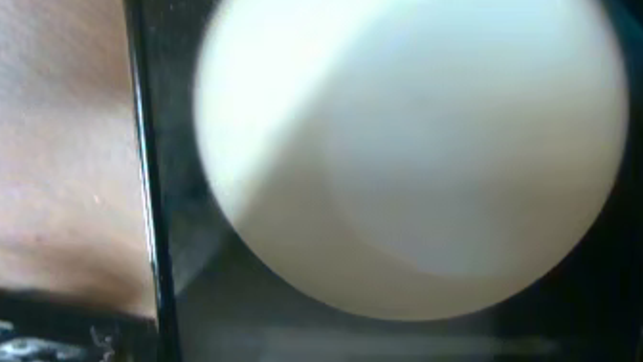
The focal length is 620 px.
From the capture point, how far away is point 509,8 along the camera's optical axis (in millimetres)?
74

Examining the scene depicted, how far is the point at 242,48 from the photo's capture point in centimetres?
8.0

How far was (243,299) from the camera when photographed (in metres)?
0.092

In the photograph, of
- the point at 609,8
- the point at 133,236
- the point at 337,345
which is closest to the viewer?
the point at 609,8

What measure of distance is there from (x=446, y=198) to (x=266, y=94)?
0.028 m

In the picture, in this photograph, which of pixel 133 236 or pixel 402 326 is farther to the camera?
pixel 133 236

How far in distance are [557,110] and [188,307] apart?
0.192 ft

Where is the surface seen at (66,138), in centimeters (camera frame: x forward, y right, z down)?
(30.9, -11.7, -2.0)

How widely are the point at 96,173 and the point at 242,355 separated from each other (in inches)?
10.48

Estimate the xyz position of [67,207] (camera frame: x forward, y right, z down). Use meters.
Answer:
(0.369, -0.138, 0.014)

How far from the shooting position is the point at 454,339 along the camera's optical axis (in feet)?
0.297

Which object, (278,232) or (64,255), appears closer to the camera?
(278,232)

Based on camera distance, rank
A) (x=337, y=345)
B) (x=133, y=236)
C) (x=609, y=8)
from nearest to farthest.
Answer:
1. (x=609, y=8)
2. (x=337, y=345)
3. (x=133, y=236)

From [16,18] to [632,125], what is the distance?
224mm

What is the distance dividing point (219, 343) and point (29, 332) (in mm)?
452

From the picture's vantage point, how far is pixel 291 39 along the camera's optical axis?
0.079 m

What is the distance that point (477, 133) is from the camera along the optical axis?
0.263 feet

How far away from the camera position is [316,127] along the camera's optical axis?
0.082 meters

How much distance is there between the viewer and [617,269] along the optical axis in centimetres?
8.3

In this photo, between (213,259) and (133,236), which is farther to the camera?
(133,236)

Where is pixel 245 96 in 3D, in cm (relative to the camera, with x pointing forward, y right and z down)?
(8.2, -0.9, -1.1)

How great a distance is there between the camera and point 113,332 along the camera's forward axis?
1.802 feet

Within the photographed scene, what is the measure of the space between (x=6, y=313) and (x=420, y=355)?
45.7 centimetres
